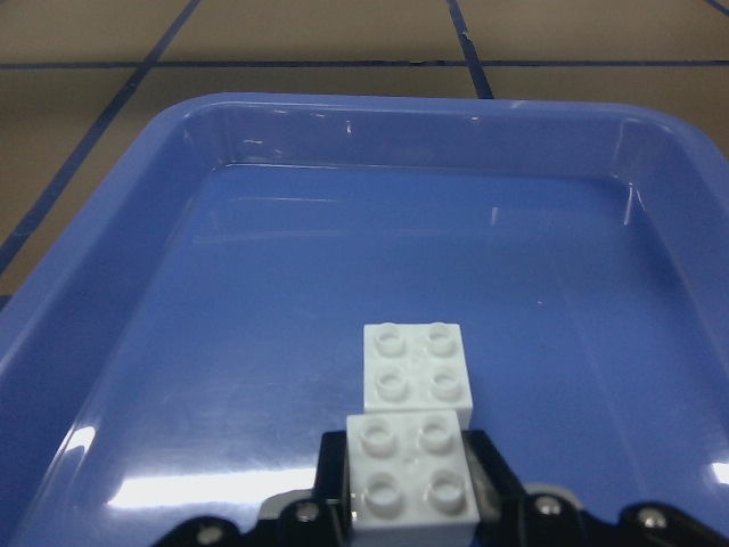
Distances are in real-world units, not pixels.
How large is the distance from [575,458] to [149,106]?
0.318 metres

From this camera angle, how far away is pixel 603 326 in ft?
0.667

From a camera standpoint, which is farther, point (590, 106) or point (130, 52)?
point (130, 52)

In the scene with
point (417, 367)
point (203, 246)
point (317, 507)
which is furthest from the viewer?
point (203, 246)

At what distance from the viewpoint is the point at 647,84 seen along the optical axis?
358 mm

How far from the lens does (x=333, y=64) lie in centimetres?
38.9

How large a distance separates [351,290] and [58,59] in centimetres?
33.6

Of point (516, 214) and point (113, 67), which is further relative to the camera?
point (113, 67)

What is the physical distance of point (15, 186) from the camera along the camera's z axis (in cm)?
27.8

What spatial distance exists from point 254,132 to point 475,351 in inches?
6.44

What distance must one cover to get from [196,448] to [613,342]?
0.499 ft

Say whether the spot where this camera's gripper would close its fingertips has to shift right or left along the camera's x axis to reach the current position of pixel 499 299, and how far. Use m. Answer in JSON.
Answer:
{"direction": "right", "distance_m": 0.042}

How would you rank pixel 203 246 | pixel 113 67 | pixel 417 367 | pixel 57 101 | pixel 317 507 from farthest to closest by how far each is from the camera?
pixel 113 67 > pixel 57 101 > pixel 203 246 > pixel 417 367 > pixel 317 507

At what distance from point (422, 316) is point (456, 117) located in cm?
11.3

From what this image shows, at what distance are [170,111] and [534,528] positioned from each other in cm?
24.6

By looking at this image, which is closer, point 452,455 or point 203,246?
point 452,455

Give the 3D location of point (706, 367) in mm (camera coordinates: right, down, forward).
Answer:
(122, 34, 189)

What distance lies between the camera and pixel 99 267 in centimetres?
19.5

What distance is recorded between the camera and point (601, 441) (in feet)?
0.554

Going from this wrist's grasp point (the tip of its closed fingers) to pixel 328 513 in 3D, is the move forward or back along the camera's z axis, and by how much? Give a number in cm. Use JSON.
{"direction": "back", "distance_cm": 4.7}

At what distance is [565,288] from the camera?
0.218m

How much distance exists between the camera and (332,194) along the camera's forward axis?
0.266m

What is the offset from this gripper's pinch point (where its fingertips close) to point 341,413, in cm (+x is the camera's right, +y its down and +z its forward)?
(-2.0, -1.1, 1.7)

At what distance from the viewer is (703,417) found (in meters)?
0.175

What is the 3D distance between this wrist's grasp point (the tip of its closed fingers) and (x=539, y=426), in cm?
4.7

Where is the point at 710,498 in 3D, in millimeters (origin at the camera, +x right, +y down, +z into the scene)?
(101, 67, 155)

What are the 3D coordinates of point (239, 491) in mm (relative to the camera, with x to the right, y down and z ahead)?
(-38, 65, 158)
